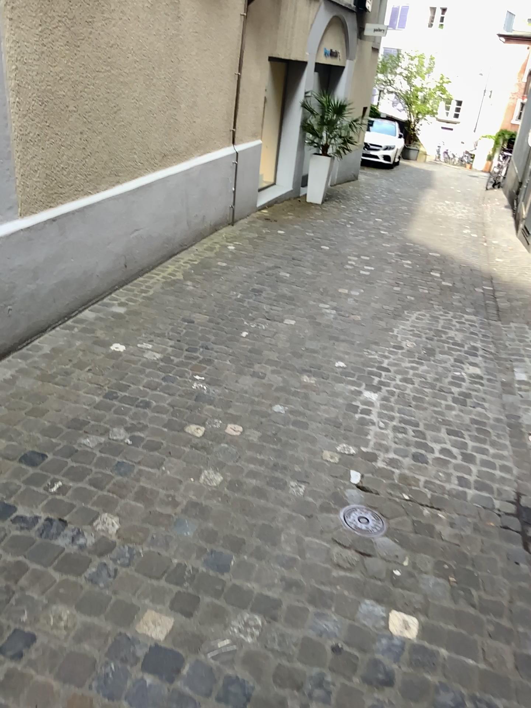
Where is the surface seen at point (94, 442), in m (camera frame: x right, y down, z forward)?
(-0.73, 0.42, 2.53)

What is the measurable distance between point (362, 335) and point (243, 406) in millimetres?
1410

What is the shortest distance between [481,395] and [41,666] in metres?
2.74

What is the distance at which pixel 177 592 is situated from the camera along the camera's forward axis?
1869mm

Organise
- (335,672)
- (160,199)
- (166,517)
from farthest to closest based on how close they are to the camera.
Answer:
(160,199) > (166,517) > (335,672)

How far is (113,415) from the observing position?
2.76 meters

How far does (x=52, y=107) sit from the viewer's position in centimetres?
308

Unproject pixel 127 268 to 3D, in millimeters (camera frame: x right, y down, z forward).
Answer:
(-1004, -571, 4297)

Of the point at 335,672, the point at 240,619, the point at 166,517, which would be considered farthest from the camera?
the point at 166,517

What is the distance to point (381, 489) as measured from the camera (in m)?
2.52

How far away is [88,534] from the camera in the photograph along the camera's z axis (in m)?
2.04

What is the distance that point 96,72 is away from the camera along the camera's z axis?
11.3ft

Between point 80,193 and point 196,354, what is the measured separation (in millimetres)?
1178

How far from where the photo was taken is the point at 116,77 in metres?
3.67

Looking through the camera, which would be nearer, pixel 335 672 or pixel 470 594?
pixel 335 672

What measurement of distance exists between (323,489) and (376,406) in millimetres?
843

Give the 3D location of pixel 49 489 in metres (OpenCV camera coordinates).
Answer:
(-0.81, 0.54, 2.22)

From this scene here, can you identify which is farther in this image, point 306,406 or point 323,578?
point 306,406

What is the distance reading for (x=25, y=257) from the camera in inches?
121

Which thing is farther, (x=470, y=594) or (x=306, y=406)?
(x=306, y=406)

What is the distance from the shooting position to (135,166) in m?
4.14

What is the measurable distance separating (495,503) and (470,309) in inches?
107

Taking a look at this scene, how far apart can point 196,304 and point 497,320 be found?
245cm
